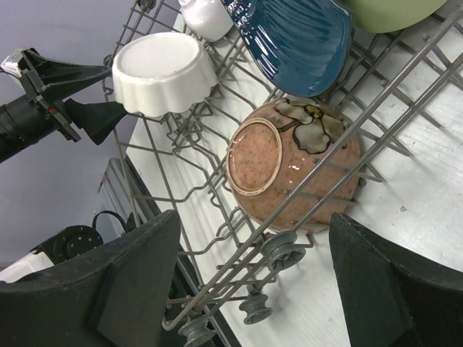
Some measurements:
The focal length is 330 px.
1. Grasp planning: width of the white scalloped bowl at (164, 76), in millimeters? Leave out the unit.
124
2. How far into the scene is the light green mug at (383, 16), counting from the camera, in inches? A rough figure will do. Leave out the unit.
10
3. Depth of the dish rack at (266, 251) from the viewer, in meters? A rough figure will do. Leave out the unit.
0.23
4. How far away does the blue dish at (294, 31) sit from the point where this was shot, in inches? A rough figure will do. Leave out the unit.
11
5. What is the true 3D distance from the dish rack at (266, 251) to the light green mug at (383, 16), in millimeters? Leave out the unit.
196
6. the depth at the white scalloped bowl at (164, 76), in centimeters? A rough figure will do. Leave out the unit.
39
